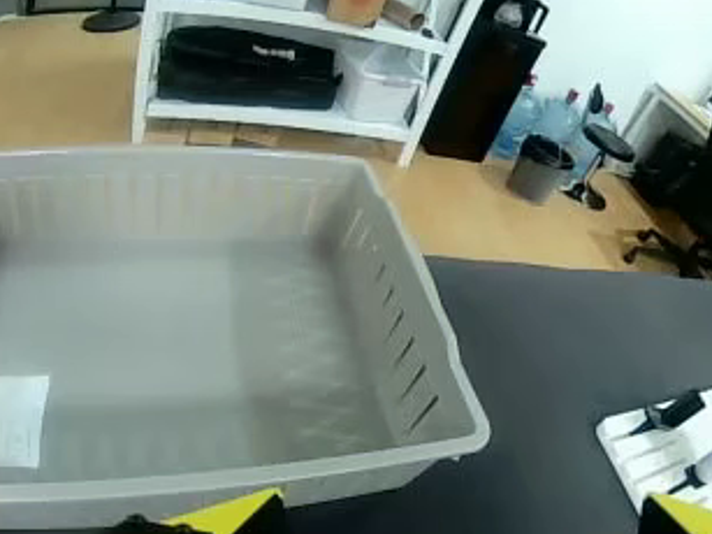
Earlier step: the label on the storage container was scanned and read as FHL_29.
Give the depth of the box at (451, 381) relative to the camera. (in cm)

The box at (451, 381) sits about 24.4cm away.

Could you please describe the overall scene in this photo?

A large, open grey plastic bin sits on a dark tabletop, with a piece of white paper inside it and a white tray holding some items at the right edge. Yellow and black gripper parts show along the bottom of the view. Behind the table is a room with a light brown floor, a white shelving unit, large water bottles and a waste bin.

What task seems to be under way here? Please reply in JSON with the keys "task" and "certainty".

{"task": "possibly moving items between a tray and a bin on a table", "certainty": "low"}

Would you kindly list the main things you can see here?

Grey bin, white paper, white tray, shelves, water bottles, waste bin, stool, gripper tips

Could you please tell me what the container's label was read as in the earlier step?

FHL_29

